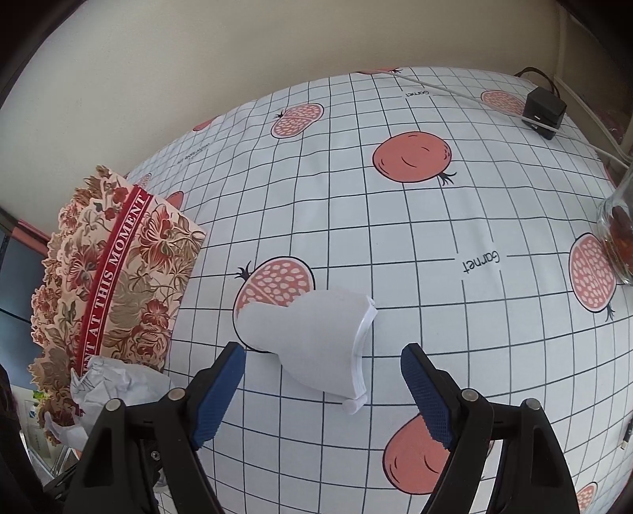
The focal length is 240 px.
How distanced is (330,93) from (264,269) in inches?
9.58

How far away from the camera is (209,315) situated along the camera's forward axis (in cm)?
18.1

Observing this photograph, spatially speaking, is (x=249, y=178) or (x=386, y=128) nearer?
(x=386, y=128)

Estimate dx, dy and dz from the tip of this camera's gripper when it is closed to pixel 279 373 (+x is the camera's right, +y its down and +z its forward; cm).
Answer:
(-2.8, 2.6, 2.0)

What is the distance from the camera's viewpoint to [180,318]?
0.627 ft

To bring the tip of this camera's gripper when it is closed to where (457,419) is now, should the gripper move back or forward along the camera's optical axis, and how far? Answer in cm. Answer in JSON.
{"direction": "back", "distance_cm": 7.0}

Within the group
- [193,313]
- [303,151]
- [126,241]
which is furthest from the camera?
[303,151]

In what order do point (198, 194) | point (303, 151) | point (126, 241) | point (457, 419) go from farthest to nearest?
point (198, 194), point (303, 151), point (126, 241), point (457, 419)

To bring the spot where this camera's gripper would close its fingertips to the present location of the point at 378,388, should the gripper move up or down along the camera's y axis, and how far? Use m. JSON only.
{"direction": "down", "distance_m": 0.027}

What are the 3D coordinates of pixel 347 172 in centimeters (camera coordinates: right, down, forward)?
(2.2, -8.7, 18.6)

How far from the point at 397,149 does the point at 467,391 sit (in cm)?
18.8

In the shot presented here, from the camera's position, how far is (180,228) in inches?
7.18

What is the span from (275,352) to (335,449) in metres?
0.072

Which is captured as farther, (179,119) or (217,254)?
(179,119)

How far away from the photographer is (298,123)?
0.233 metres

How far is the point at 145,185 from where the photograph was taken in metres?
0.320

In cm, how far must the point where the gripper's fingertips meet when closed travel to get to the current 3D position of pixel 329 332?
1.3

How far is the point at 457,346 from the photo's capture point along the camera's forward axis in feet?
0.397

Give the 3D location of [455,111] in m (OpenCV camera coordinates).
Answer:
(0.140, -0.173, 0.178)

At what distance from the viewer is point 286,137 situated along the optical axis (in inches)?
9.06

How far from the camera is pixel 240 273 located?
0.185 meters

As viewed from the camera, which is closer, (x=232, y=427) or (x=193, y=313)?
(x=232, y=427)

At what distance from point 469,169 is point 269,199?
0.172 m

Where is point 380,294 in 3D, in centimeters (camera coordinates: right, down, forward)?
(3.7, 1.0, 14.6)

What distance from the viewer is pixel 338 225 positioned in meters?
0.172

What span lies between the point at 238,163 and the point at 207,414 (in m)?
0.250

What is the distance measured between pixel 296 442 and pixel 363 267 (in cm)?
12.3
